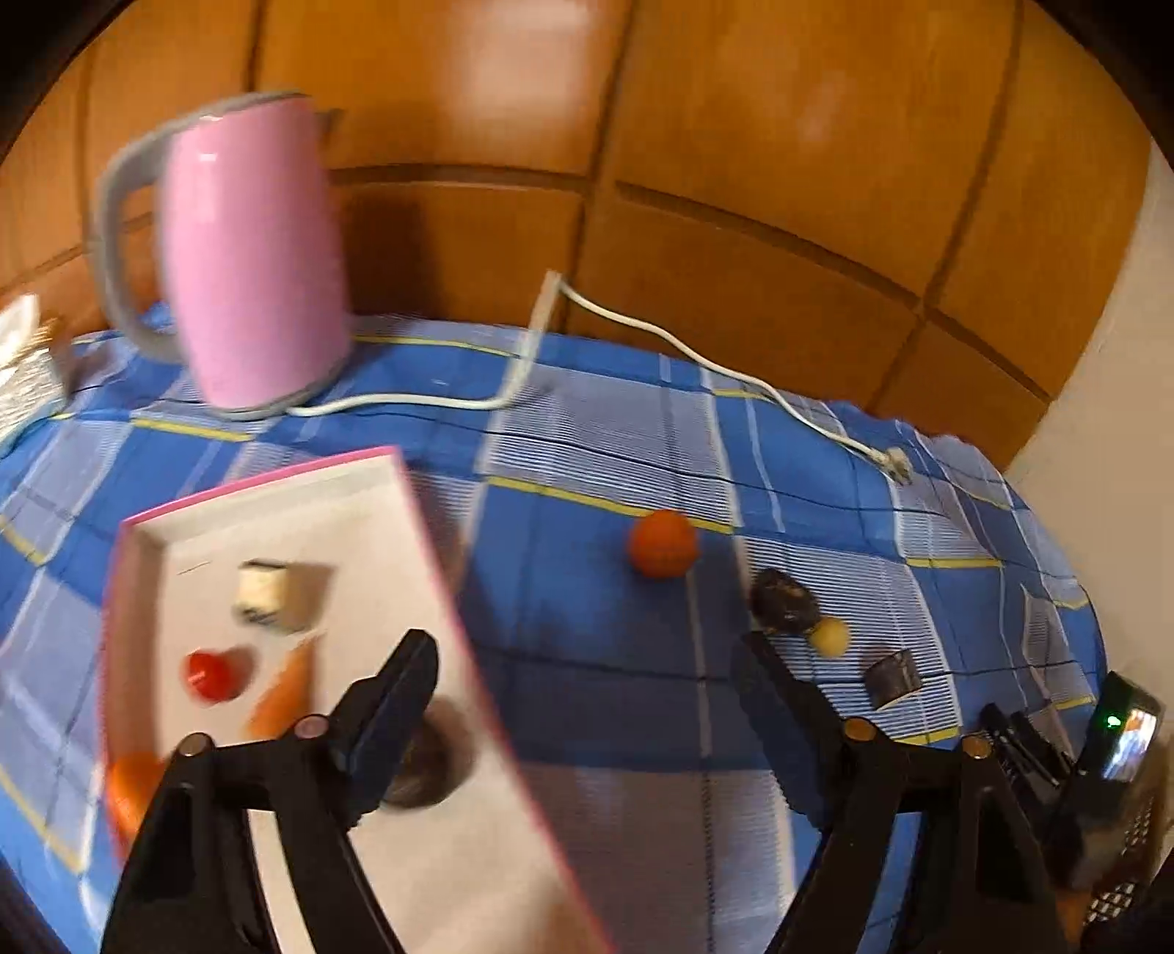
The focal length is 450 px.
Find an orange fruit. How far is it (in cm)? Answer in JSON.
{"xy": [662, 544], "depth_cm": 23.5}
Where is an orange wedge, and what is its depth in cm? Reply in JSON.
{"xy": [283, 694], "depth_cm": 14.7}
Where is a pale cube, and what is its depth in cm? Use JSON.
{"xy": [261, 591], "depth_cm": 16.2}
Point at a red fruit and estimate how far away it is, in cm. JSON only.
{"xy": [213, 676], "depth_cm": 13.7}
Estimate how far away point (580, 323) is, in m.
0.432
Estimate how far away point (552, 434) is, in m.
0.313
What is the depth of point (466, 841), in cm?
13.8
